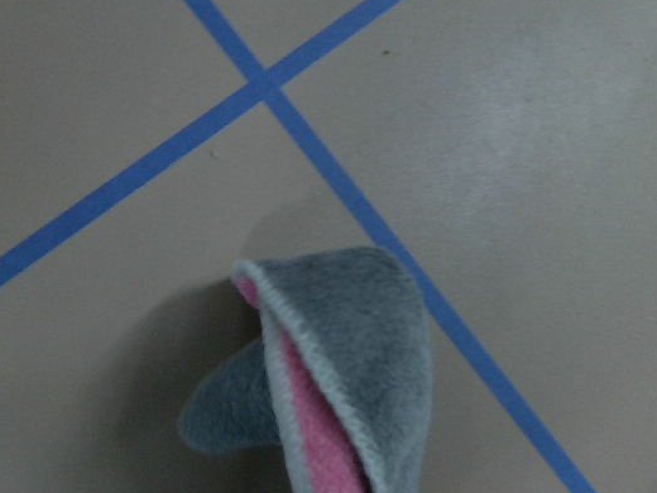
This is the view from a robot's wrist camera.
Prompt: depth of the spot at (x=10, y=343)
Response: 23 cm

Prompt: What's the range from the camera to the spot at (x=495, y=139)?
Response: 28 cm

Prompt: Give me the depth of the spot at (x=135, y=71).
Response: 25 cm

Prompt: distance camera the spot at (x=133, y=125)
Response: 25 cm

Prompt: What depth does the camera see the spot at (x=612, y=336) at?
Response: 29 cm

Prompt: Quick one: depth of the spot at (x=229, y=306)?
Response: 25 cm

